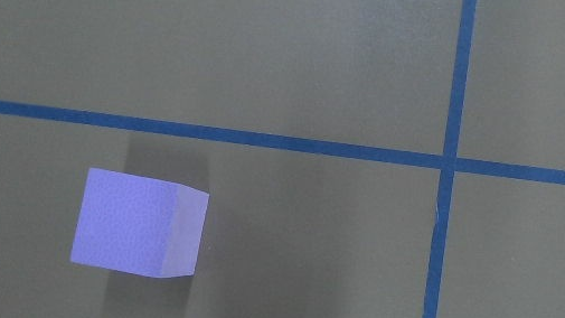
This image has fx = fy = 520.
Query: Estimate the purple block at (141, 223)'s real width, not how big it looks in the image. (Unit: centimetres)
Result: 8.0
